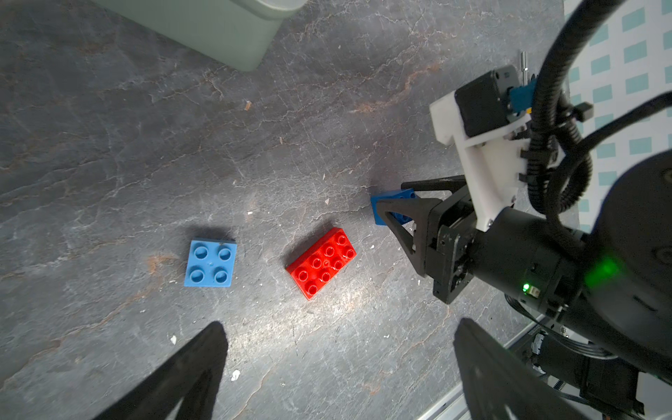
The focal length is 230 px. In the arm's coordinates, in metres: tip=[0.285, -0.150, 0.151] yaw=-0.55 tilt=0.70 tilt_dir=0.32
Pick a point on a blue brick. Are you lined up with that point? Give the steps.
Blue brick: at (211, 261)
Where the gripper would land if it went straight down: (266, 269)
Error right in the image ~ -0.046 m
Error up in the image ~ 0.014 m
Image right, in the arm's axes = (cos(yaw), sin(yaw)) = (cos(-0.55), sin(-0.55)) = (0.853, -0.523)
Image up, in the arm's axes = (-sin(yaw), cos(yaw)) = (0.523, 0.853)
Move = error right * image right + error up * image up = -0.046 * (0.853, -0.523) + 0.014 * (0.523, 0.853) = (-0.032, 0.036) m
Target = tip + move = (0.285, -0.150) + (-0.032, 0.036) = (0.253, -0.114) m
Length of the move = sqrt((-0.032)**2 + 0.036**2) = 0.048 m
Lined up (within 0.02 m)? 0.048 >= 0.02, so no
